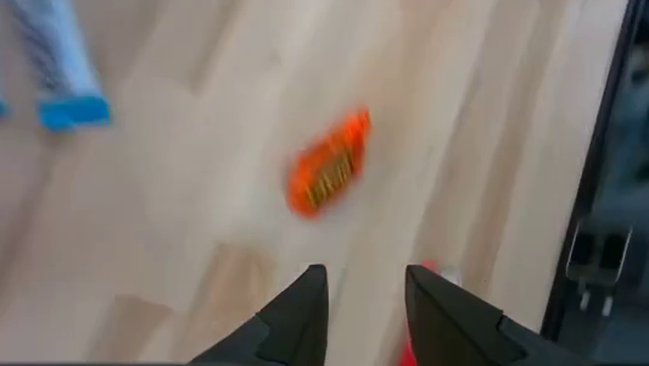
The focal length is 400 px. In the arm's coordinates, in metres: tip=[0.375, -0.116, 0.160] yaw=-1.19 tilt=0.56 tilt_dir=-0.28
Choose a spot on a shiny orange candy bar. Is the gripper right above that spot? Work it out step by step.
Shiny orange candy bar: at (330, 165)
Spot straight below the gripper: (260, 261)
Gap right in the image ≈ 0.038 m
Gap up in the image ≈ 0.060 m
Image right, in the arm's axes = (cos(yaw), sin(yaw)) = (cos(-1.19), sin(-1.19)) = (0.372, -0.928)
Image up, in the arm's axes = (-sin(yaw), cos(yaw)) = (0.928, 0.372)
Move = gap right × image right + gap up × image up = 0.038 × (0.372, -0.928) + 0.060 × (0.928, 0.372) = (0.070, -0.013) m
Goal = tip + move = (0.375, -0.116) + (0.070, -0.013) = (0.445, -0.129) m
Distance to move = √(0.070² + (-0.013)²) = 0.071 m
Lined up (within 0.02 m)? 0.071 ≥ 0.02, so no
